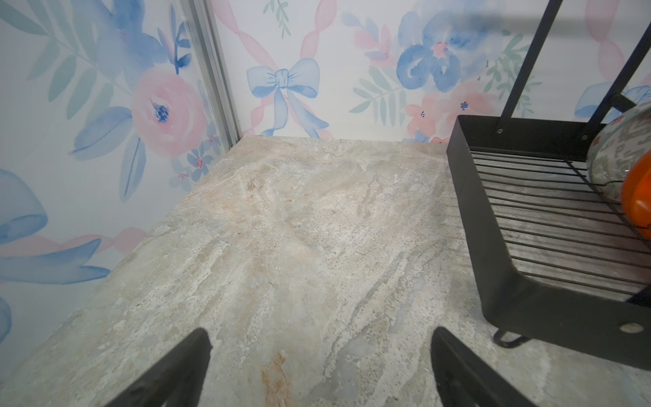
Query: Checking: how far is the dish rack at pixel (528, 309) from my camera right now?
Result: ~14.4 centimeters
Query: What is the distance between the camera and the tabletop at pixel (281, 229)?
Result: ~27.1 centimeters
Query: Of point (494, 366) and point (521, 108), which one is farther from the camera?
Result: point (521, 108)
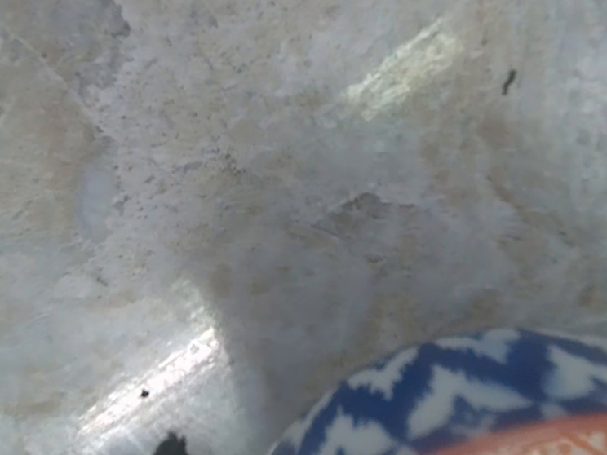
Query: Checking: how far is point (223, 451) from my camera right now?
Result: ~14.3 centimeters
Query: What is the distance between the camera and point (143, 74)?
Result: ~10.2 centimeters
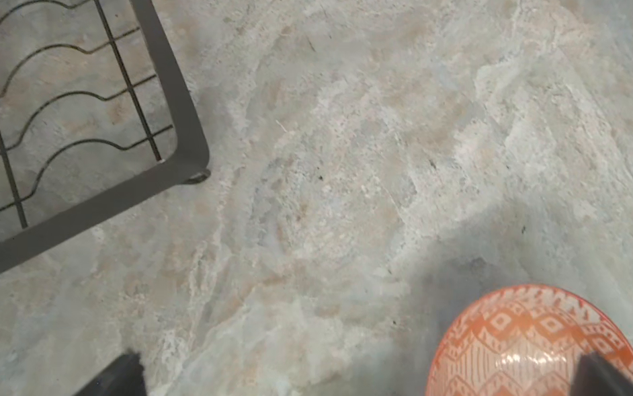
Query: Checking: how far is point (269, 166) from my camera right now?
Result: ~32.1 centimeters
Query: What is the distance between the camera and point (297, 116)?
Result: ~32.2 centimeters
